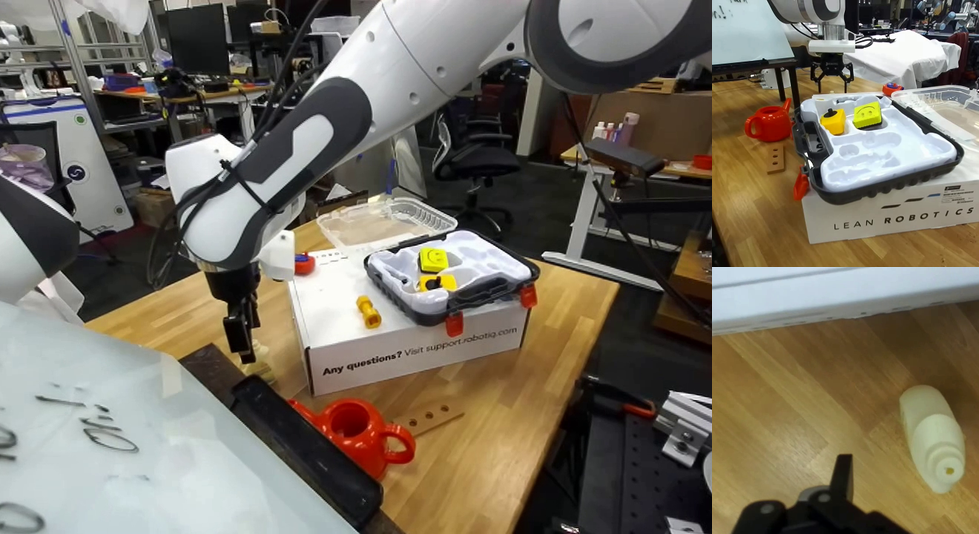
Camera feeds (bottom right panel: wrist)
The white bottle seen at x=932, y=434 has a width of 1.1 inches.
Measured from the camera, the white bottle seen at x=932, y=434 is 6.2 inches away.
